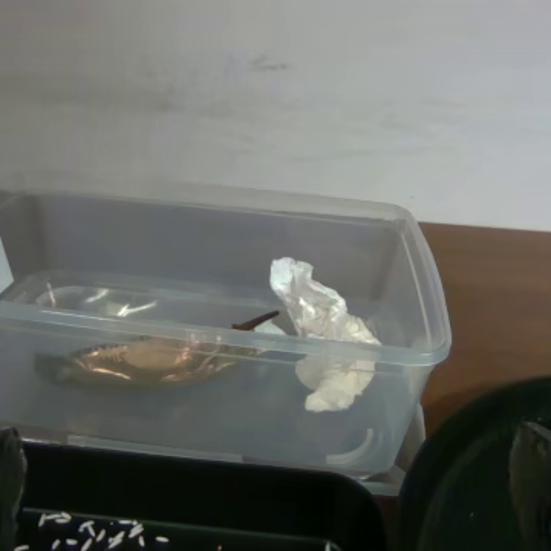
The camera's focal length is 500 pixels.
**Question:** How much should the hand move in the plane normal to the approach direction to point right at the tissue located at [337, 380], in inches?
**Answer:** The gripper should go 1.3 in to the right and 3.2 in down.

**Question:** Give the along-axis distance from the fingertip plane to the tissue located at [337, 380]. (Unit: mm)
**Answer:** Estimated 126 mm.

